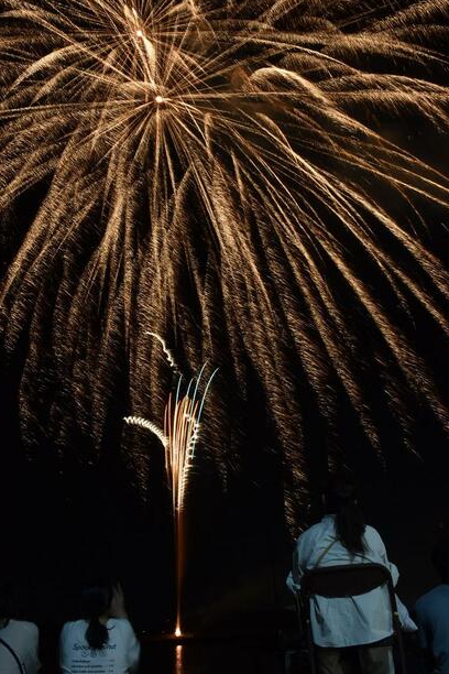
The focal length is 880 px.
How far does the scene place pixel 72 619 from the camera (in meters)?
4.88

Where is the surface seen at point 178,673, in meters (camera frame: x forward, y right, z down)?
(11.30, -0.58, 4.29)

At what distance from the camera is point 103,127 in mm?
9455

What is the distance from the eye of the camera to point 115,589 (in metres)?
5.01

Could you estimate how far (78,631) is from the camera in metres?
4.80

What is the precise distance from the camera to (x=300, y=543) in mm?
5018

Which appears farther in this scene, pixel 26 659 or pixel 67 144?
pixel 67 144

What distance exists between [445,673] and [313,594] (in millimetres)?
1014

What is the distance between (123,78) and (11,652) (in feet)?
19.5

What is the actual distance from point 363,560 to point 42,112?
6297 mm

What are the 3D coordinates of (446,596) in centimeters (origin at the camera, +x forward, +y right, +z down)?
(497, 125, 146)

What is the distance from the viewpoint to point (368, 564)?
4.53m

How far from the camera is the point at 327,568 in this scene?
453cm

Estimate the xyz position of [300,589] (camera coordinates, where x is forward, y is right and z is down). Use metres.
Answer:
(4.65, 0.40, 1.33)

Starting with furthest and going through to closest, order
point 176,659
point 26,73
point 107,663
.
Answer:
1. point 176,659
2. point 26,73
3. point 107,663

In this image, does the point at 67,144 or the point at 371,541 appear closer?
the point at 371,541

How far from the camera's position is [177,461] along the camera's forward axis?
520 inches

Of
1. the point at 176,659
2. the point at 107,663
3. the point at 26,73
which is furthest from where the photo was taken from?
the point at 176,659

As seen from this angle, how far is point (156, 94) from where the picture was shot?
357 inches

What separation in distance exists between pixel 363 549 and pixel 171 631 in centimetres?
835

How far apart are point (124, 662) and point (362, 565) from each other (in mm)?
1412

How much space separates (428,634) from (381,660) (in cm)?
44

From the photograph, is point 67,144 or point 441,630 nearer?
point 441,630
